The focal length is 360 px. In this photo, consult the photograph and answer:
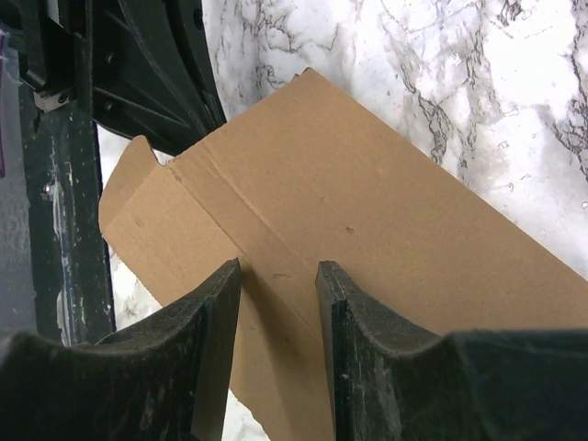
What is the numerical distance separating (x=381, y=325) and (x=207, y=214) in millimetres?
98

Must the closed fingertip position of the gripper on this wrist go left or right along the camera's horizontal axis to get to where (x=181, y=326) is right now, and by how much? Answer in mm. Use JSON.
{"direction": "left", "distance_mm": 19}

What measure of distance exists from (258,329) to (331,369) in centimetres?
4.7

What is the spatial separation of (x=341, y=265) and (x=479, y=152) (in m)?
0.113

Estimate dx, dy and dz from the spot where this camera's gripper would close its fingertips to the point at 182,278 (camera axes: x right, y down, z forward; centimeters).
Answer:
(-4.4, 0.7, 1.2)

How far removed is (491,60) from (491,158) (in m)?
0.055

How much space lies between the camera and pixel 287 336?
0.467 ft

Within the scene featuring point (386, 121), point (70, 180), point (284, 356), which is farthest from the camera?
point (70, 180)

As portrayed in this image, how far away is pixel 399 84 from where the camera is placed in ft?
0.723

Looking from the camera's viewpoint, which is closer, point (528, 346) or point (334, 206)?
point (528, 346)

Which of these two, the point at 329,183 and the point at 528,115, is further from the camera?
the point at 528,115

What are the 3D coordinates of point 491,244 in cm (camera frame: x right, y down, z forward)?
(8.0, 0.9, 14.8)

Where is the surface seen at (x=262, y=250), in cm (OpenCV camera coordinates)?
(-1.4, 1.2, 14.9)

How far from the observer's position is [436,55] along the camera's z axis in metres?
0.211

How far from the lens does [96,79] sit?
17.2cm

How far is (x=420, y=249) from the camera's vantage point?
144 mm

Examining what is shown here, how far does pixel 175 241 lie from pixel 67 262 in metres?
0.284

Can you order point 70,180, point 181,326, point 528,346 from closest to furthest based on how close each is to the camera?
point 528,346 < point 181,326 < point 70,180

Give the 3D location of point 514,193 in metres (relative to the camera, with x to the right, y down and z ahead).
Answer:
(0.117, -0.015, 0.192)

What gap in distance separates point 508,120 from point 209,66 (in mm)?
161

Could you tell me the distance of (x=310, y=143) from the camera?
171 millimetres

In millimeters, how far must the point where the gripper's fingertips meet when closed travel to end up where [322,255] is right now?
18

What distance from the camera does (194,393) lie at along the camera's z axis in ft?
0.256

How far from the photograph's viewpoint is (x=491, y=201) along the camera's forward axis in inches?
7.73

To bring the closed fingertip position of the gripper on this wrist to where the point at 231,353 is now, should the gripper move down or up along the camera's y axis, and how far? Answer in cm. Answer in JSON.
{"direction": "down", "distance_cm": 2.6}

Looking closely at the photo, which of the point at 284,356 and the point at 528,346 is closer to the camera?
the point at 528,346

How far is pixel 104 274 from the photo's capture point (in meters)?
0.349
